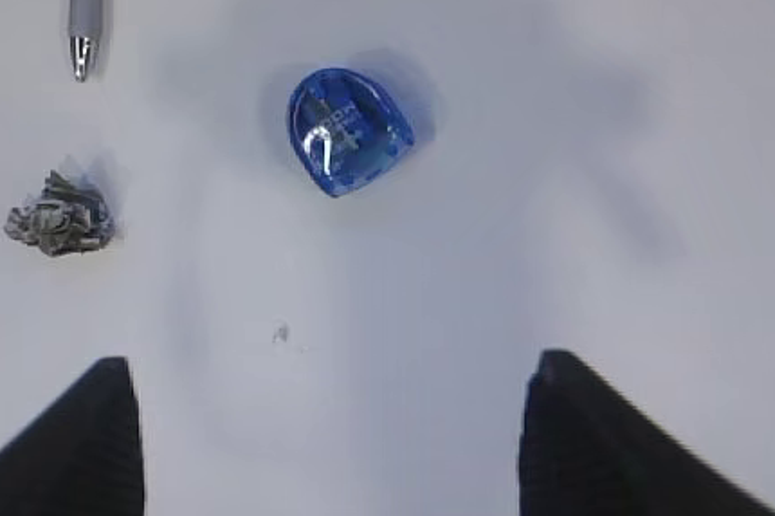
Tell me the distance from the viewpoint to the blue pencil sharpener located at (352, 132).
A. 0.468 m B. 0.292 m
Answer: B
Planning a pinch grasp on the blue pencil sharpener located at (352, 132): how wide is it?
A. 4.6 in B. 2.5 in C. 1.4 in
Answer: C
